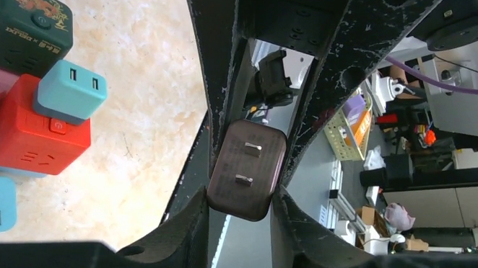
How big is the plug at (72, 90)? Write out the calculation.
Physical size ≈ 4.7 cm
Opposite edges: (60, 119), (83, 67)
Apparent size = sqrt((83 - 60)^2 + (119 - 67)^2) = 57 px
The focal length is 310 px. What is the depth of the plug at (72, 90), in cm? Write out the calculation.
Depth = focal length * physical size / apparent size = 310 * 4.7 / 57 = 25.6 cm
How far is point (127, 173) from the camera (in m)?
0.41
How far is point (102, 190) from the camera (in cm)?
37.9
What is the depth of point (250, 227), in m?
0.59
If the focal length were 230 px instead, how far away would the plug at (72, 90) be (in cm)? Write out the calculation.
Depth = focal length * physical size / apparent size = 230 * 4.7 / 57 = 19.0 cm
